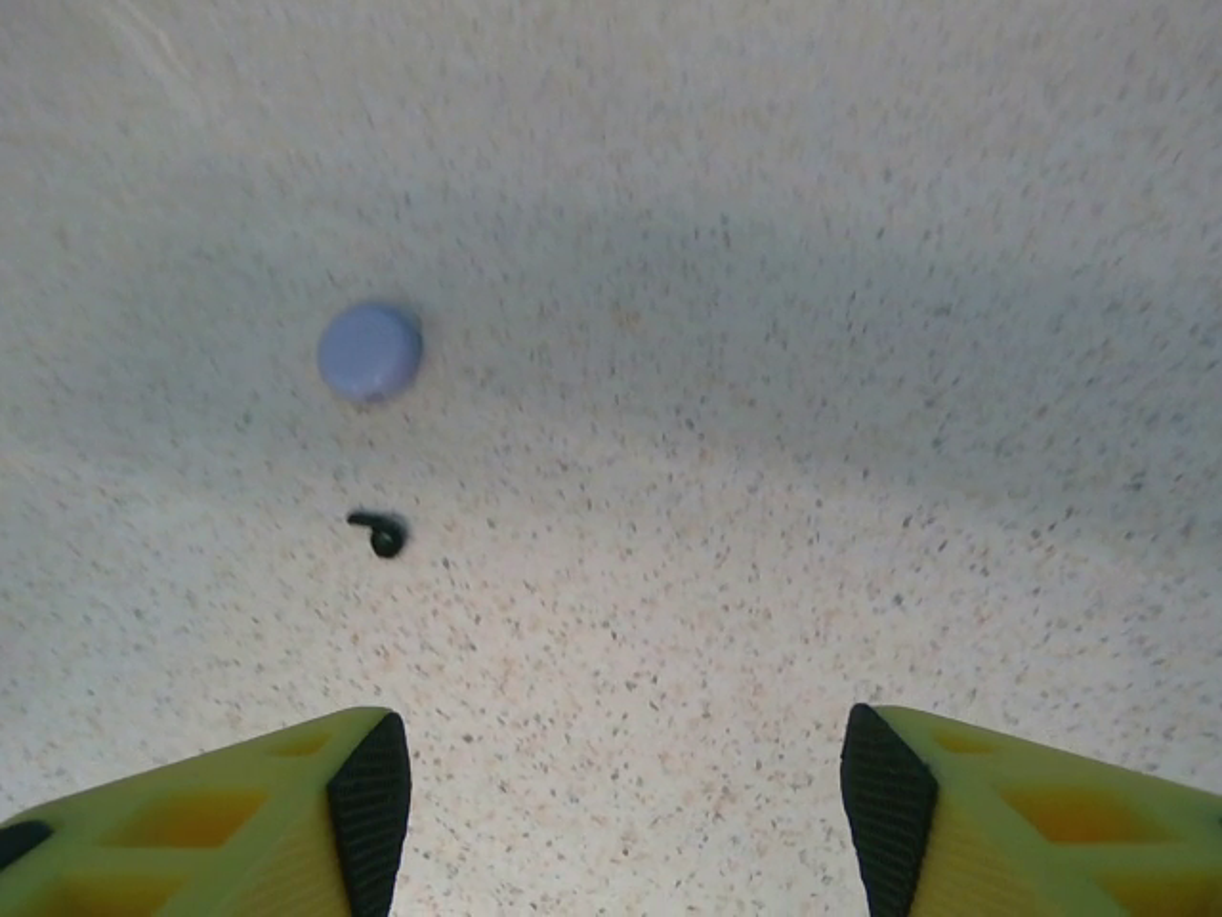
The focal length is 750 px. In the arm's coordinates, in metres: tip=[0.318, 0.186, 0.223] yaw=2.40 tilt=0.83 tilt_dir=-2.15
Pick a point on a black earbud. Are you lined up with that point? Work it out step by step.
Black earbud: pixel (388, 530)
Going straight down, the gripper lands at: (718, 742)
Offset right in the image: about -0.140 m
Offset up in the image: about 0.090 m
Image right, in the arm's axes = (cos(yaw), sin(yaw)) = (cos(2.40), sin(2.40)) = (-0.737, 0.675)
Image up, in the arm's axes = (-sin(yaw), cos(yaw)) = (-0.675, -0.737)
Move = offset right * image right + offset up * image up = -0.140 * (-0.737, 0.675) + 0.090 * (-0.675, -0.737) = (0.042, -0.161) m
Goal = tip + move = (0.318, 0.186) + (0.042, -0.161) = (0.360, 0.025) m
Distance to move = sqrt(0.042^2 + (-0.161)^2) = 0.166 m
Lined up (within 0.02 m)? 0.166 >= 0.02, so no
